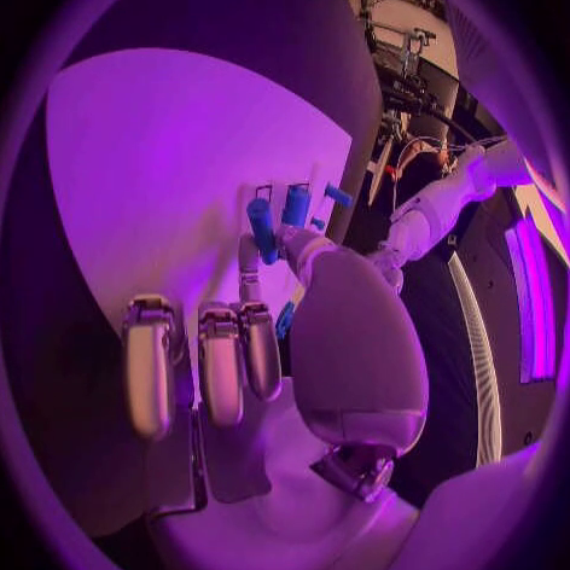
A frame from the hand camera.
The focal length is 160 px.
Any idea how far point (211, 117) is from point (296, 199), in cm?
8.9 centimeters.
Next: point (296, 199) or point (227, 163), which is closer to the camera?
Point (227, 163).
How far does point (214, 233) lie from the point of view of this shot, in cm?
11.1 centimeters.
How far does the camera sit from point (289, 105), in cm?
10.9 centimeters.
Depth reading at point (285, 133), in cm?
12.3 centimeters.
Range to point (211, 117), in cm?
6.9 centimeters.
